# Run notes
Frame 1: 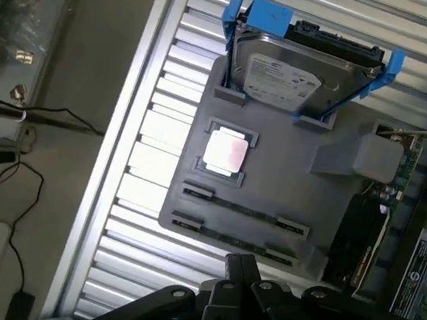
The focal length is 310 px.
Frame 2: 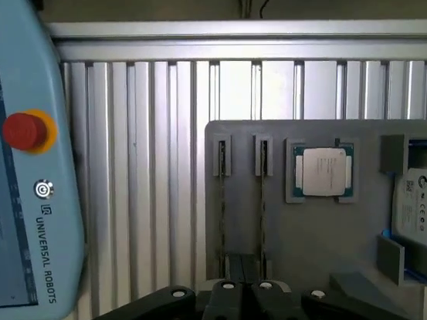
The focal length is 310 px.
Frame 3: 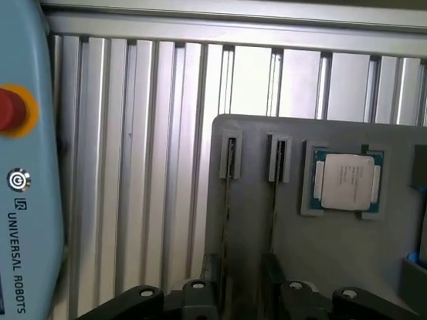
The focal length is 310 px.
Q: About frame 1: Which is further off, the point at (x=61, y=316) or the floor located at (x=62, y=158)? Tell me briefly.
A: The floor located at (x=62, y=158), by depth.
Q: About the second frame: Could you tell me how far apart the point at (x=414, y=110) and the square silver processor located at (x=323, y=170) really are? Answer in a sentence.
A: That's roughly 10.9 cm.
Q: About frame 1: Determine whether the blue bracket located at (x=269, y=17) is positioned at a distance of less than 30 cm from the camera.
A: Yes
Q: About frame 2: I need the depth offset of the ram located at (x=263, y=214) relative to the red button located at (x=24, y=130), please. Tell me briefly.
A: Estimated 4.2 cm.
